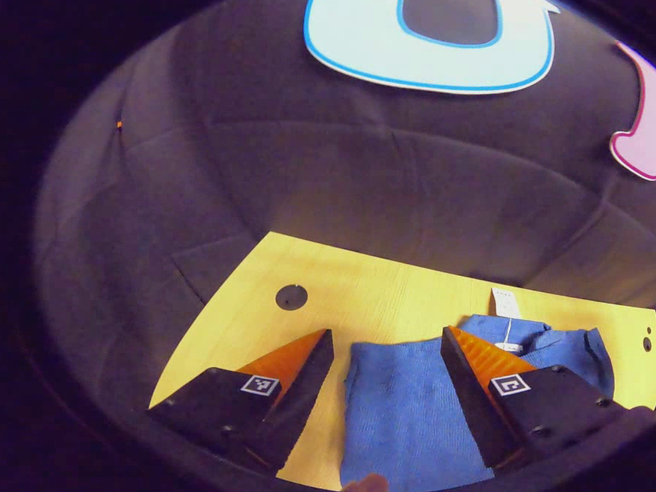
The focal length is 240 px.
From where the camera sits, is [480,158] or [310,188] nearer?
[480,158]

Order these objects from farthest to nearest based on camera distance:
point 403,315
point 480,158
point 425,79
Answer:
point 403,315
point 480,158
point 425,79

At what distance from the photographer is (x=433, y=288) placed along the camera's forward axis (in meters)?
0.383

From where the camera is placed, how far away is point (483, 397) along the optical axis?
59 millimetres

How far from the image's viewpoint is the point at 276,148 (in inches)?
13.45

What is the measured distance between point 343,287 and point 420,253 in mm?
155

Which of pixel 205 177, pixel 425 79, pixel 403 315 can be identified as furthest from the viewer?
pixel 205 177

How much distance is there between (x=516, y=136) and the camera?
0.174 meters

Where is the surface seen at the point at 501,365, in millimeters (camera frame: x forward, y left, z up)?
(75, -77, -65)

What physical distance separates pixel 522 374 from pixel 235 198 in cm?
54.3

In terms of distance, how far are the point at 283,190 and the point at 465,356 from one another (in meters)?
0.392

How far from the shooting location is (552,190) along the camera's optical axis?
0.190 meters

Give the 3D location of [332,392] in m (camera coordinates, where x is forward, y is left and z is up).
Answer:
(0.268, 0.008, -0.226)

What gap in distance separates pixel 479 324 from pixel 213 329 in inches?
17.86

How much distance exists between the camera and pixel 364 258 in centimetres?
45.5

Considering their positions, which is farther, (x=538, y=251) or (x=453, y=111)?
(x=538, y=251)

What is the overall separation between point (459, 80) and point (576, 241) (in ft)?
1.054

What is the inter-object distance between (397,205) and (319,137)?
0.160 meters

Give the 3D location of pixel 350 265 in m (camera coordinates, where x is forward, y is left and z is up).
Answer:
(0.448, -0.042, -0.042)

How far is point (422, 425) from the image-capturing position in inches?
7.45

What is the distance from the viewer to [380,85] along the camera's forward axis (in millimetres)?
205

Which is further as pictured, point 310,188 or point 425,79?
point 310,188

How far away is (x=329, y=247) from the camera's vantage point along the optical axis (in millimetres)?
492
